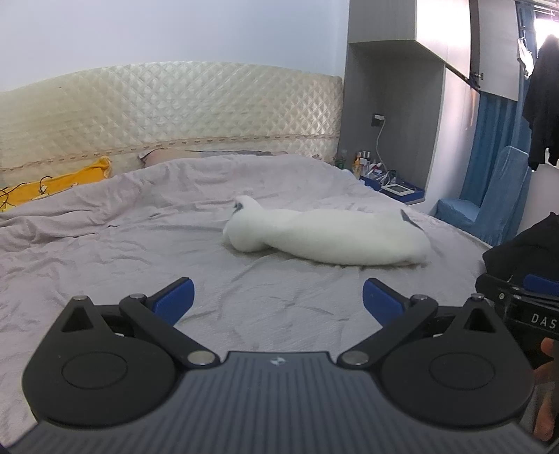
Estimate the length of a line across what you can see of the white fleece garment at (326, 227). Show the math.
True span ≈ 13.2 cm
Edges: (325, 263), (328, 208)
Span in pixels = sqrt((328 - 325)^2 + (263 - 208)^2) = 55 px
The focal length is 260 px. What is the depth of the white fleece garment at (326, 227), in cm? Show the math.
Depth = focal length * true span / span in pixels = 260 * 13.2 / 55 = 62.4 cm
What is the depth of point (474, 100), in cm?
145.4
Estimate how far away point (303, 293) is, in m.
0.490
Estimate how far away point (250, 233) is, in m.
0.588
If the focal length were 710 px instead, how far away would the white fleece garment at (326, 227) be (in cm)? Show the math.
Depth = focal length * true span / span in pixels = 710 * 13.2 / 55 = 170.4 cm
